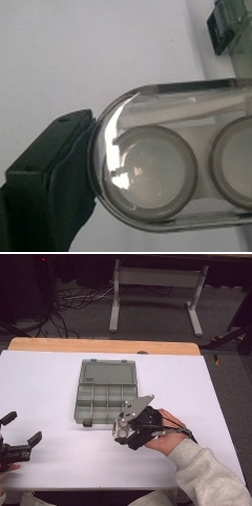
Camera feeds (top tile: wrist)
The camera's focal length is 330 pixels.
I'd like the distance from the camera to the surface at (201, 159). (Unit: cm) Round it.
8 cm.
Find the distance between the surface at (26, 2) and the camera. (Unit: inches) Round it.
9 in.
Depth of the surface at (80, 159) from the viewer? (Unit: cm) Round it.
8 cm.
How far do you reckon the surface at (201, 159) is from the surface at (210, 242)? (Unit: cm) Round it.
12 cm.
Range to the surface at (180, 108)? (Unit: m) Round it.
0.08 m.
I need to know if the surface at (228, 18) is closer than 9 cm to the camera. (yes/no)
No.
